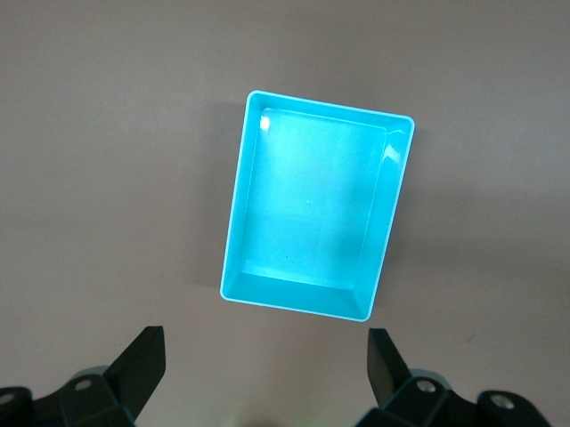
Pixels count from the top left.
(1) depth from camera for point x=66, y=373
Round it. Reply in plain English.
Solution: The photo places point x=66, y=373 at a depth of 27 inches.
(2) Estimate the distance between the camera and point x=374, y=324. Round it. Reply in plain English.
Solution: In camera coordinates, point x=374, y=324 has a depth of 26 inches.
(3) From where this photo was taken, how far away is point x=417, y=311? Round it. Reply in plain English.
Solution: The estimated depth of point x=417, y=311 from the camera is 26 inches.
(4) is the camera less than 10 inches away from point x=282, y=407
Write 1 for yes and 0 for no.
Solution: 0
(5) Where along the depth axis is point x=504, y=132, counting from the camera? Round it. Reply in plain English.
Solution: Point x=504, y=132 sits 23 inches from the camera.
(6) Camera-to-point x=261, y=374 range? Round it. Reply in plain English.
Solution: Along the camera's viewing axis, point x=261, y=374 is 27 inches out.
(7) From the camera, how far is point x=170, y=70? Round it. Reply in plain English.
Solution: Seen from the camera, point x=170, y=70 lies at a depth of 23 inches.
